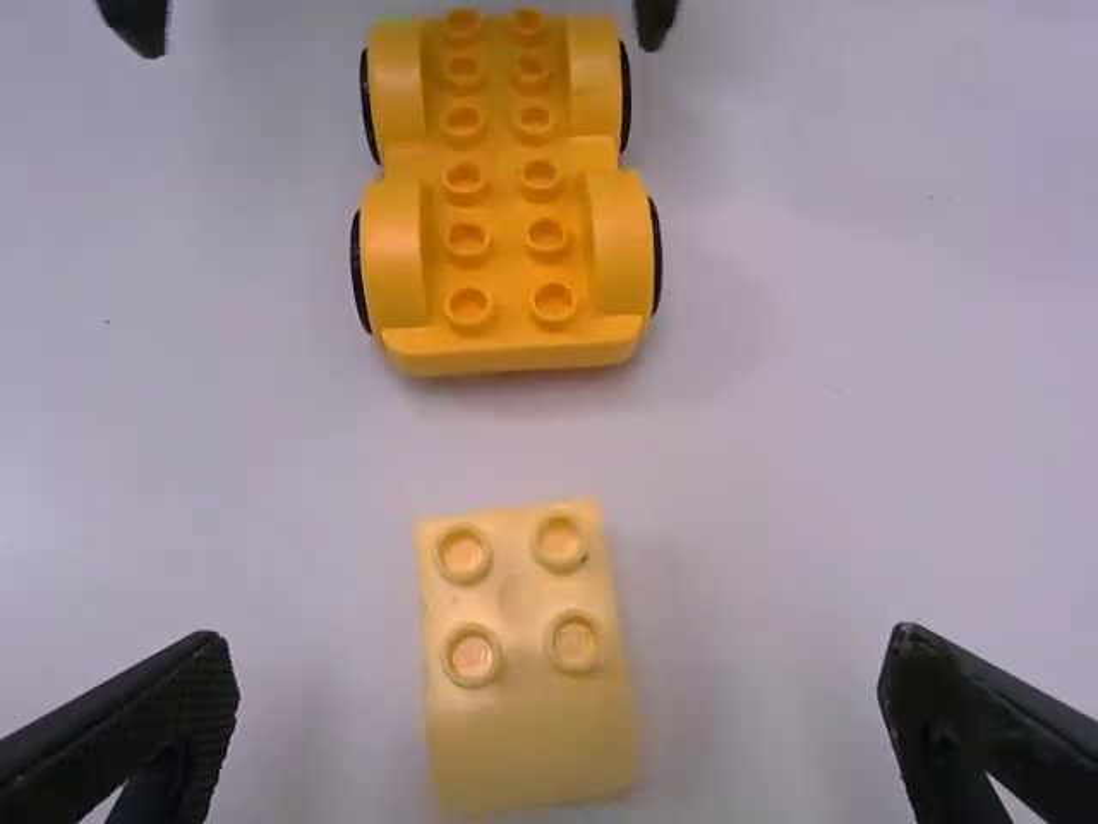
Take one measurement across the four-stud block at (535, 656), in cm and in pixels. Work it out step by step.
Actual size ≈ 3.2 cm
Opposite edges: (424, 670), (623, 646)
Size in pixels = √((623 − 424)² + (670 − 646)²) = 200 px
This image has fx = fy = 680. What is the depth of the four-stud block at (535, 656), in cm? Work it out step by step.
Depth = focal length × actual size / size in pixels = 680 × 3.2 / 200 = 10.9 cm
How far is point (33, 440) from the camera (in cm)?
14.0
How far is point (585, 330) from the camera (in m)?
0.131
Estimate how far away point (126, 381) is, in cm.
14.6
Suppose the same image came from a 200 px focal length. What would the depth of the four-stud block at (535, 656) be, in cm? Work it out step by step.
Depth = focal length × actual size / size in pixels = 200 × 3.2 / 200 = 3.2 cm
